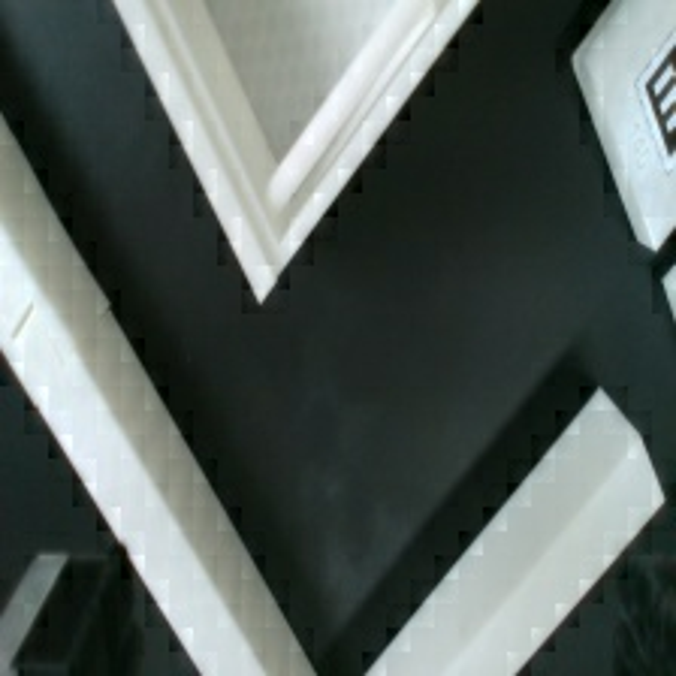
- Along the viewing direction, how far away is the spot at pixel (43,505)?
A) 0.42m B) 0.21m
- B)
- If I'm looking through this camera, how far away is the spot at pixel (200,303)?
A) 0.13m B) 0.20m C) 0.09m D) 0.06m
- B)
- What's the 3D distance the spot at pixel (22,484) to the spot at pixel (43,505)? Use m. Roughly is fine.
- 0.01m
